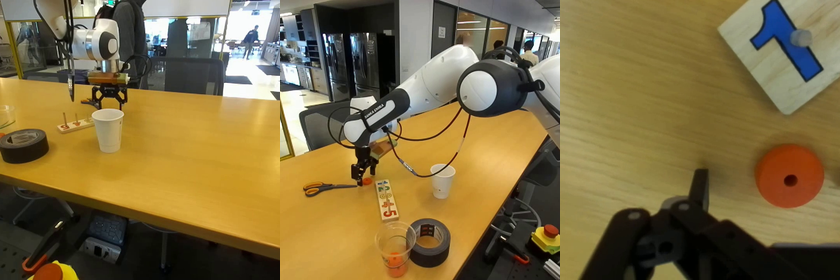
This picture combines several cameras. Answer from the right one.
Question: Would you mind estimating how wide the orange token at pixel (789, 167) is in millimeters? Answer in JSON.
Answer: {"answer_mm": 37}

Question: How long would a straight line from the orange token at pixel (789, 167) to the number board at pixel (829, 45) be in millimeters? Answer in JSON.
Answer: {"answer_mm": 63}

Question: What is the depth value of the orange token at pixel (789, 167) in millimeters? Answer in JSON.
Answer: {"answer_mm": 153}

